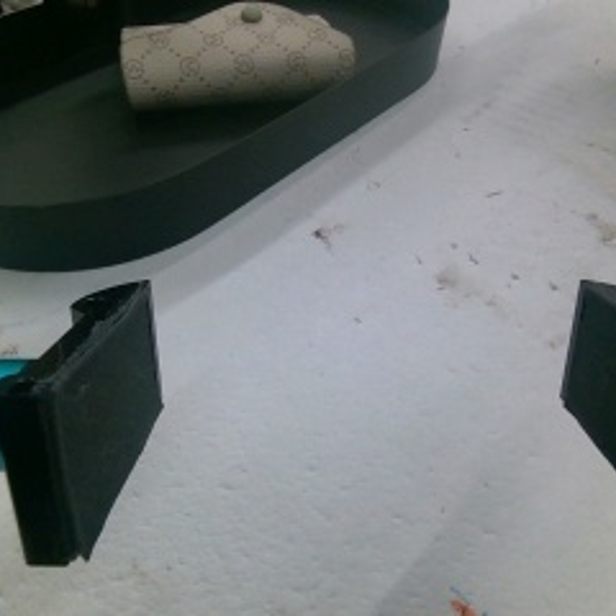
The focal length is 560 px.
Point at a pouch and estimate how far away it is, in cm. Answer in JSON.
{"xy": [237, 57], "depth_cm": 25.2}
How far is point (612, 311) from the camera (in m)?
0.092
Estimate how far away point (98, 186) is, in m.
0.230
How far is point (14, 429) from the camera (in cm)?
6.9
